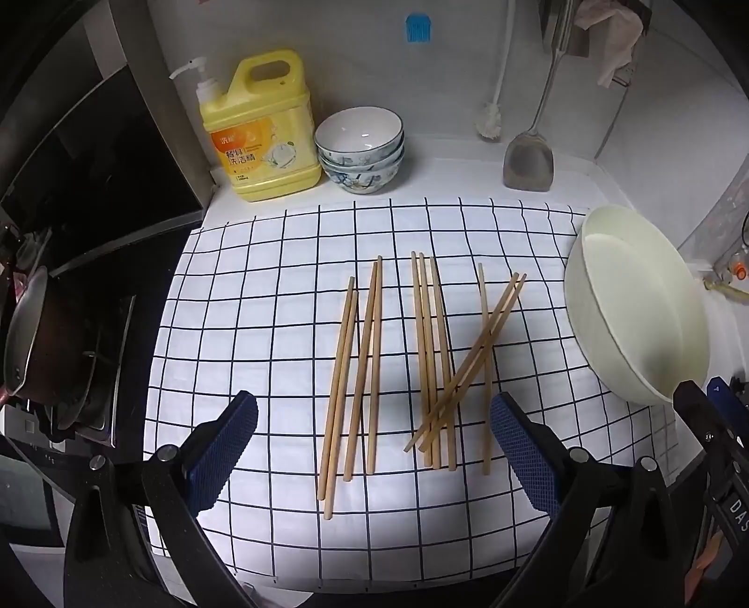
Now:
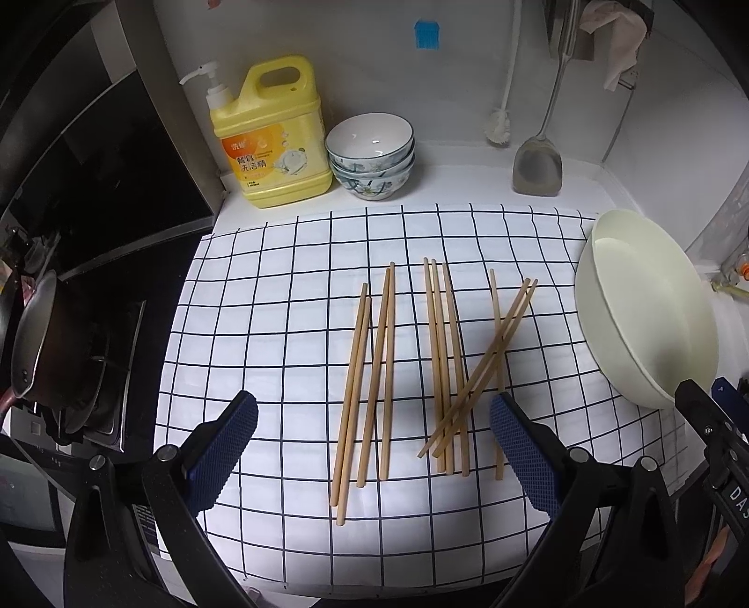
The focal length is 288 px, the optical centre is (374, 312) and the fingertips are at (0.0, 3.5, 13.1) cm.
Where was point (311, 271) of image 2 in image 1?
[298, 265]
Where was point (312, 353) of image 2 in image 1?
[299, 347]
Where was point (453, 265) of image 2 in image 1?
[441, 259]
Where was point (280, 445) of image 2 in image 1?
[267, 438]
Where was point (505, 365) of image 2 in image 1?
[493, 359]
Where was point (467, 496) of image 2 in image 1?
[455, 491]
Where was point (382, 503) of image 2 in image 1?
[369, 497]
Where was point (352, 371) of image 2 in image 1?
[339, 365]
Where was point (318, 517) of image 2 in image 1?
[306, 511]
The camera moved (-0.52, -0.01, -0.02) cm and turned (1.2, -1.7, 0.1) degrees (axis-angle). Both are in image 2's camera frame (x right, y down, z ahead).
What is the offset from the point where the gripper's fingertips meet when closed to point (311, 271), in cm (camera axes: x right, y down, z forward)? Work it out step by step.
Same point in image 1: (298, 265)
Lens distortion: small
Corrected for the turn = (298, 265) rotated by (-1.2, 1.7, -0.1) degrees = (307, 272)
Disparity in x = 307 − 311 = -4 px, too small to triangulate
Depth by eye ≈ 34.3 cm
Right of the camera ≈ -7.7 cm
Down from the camera ≈ -5.0 cm
Offset = (right, down, depth) − fingertips = (-7.7, -5.0, 34.3) − (0.0, 3.5, 13.1) = (-7.7, -8.5, 21.2) cm
Between the fingers? no
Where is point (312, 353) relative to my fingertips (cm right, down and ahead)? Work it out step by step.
Same point in image 1: (299, 347)
Lens distortion: small
Corrected for the turn = (299, 347) rotated by (-1.2, 1.7, -0.1) degrees = (308, 353)
Disparity in x = 308 − 312 = -4 px, too small to triangulate
Depth by eye ≈ 29.7 cm
Right of the camera = (x − centre x) × depth ÷ focal length = (312 − 374) × 29.7 ÷ 288 = -6.4 cm
Down from the camera = (y − centre y) × depth ÷ focal length = (353 − 312) × 29.7 ÷ 288 = 4.2 cm
Offset = (right, down, depth) − fingertips = (-6.4, 4.2, 29.7) − (0.0, 3.5, 13.1) = (-6.4, 0.7, 16.6) cm
Between the fingers? no
